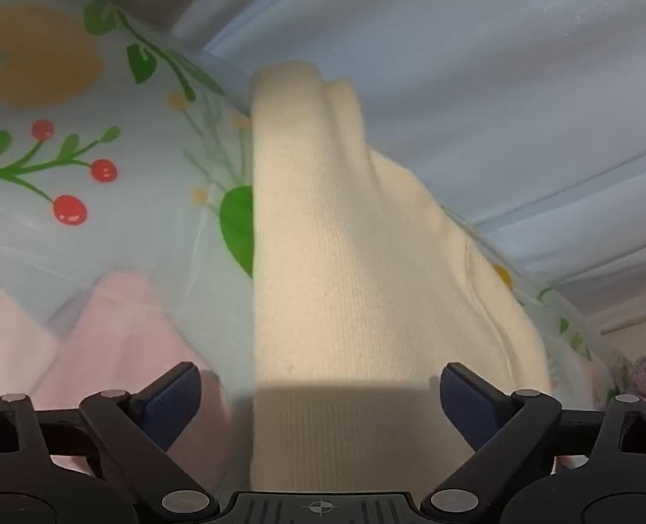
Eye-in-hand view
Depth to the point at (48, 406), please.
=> around 118mm
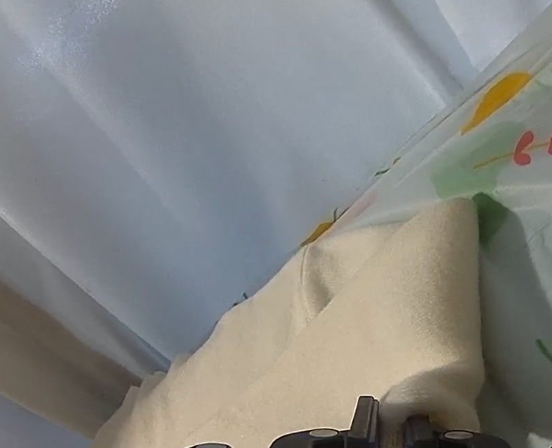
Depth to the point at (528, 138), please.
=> around 226mm
